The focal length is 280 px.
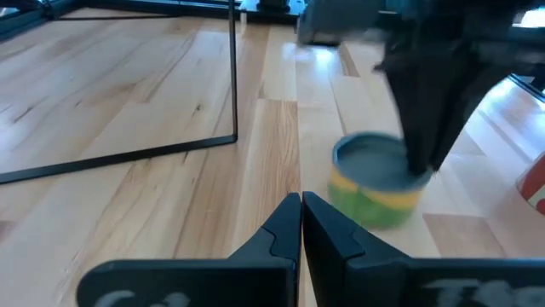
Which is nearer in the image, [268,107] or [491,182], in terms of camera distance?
[491,182]

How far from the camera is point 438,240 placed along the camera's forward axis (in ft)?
0.59

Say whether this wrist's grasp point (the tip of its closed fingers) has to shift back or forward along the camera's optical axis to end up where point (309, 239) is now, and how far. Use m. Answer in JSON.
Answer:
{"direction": "back", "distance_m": 0.021}

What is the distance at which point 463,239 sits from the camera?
182mm

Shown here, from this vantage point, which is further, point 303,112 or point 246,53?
point 246,53

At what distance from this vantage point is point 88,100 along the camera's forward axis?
0.910 feet

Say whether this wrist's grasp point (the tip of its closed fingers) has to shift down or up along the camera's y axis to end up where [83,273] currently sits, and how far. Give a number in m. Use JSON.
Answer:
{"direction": "down", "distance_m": 0.044}

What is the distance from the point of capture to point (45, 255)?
0.15 meters

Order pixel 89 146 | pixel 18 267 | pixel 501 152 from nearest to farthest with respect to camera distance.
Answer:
pixel 18 267 < pixel 89 146 < pixel 501 152

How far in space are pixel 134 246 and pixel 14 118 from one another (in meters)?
0.19

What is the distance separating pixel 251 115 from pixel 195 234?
14.2 cm

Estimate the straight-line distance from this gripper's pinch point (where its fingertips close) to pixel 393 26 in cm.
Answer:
10.6

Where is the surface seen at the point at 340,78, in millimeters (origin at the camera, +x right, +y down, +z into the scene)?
(85, -103, 361)

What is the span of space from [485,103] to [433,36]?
0.839 feet

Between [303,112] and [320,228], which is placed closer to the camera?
[320,228]

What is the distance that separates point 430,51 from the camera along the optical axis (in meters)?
0.15

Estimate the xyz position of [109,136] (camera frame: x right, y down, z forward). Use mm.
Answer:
(-143, -18, 237)

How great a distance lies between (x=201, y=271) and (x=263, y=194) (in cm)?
16.5

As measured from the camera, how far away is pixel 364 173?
0.18 meters

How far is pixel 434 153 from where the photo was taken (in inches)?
6.89

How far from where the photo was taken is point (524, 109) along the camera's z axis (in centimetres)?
32.9

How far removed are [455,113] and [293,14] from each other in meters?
0.42

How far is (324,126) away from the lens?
27.3 cm

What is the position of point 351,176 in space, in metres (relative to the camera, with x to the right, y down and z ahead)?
(0.049, 0.013, 0.179)

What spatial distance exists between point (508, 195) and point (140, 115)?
326 mm

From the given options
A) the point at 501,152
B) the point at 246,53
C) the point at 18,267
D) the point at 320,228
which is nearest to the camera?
the point at 320,228

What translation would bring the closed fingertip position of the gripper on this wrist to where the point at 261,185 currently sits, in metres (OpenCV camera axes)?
(-0.020, 0.002, 0.097)
